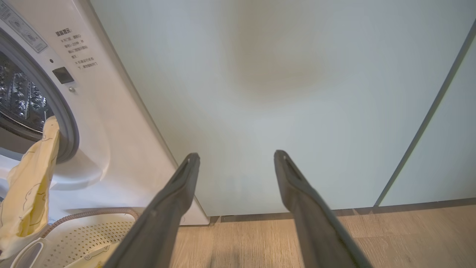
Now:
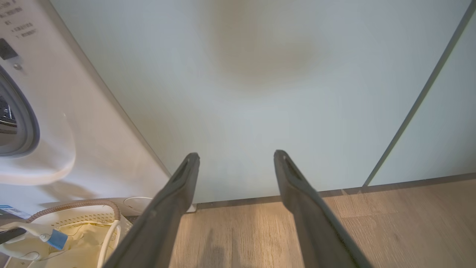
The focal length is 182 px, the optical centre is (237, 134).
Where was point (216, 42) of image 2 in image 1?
[241, 76]
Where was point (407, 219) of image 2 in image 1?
[419, 241]
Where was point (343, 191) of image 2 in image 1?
[355, 211]
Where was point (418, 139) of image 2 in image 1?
[425, 161]
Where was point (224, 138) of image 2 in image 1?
[241, 154]
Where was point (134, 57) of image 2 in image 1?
[174, 86]
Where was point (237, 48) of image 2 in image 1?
[257, 81]
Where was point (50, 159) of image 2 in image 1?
[84, 168]
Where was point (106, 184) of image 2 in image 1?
[131, 193]
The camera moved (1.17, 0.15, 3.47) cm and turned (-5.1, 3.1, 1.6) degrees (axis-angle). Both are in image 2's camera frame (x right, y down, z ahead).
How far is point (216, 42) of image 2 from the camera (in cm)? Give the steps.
In image 1: (241, 76)
Lens distortion: small
Corrected for the turn = (241, 76) rotated by (5.1, -3.1, -1.6) degrees = (229, 58)
Shift in y = 58 - 42 = 16 px
Pixels from centre = 58 - 134 = -76 px
Depth = (focal length × move down - pixels from centre × move ahead) / shift = (182 × 0.15 - (-76) × 3.47) / 16 = (27.3 - (-263.72)) / 16 = 291.02 / 16 = 18.2 cm
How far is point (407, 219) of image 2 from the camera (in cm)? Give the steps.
In image 1: (419, 241)
Lens distortion: too large to triangulate
Depth by eye ≈ 42.0 cm
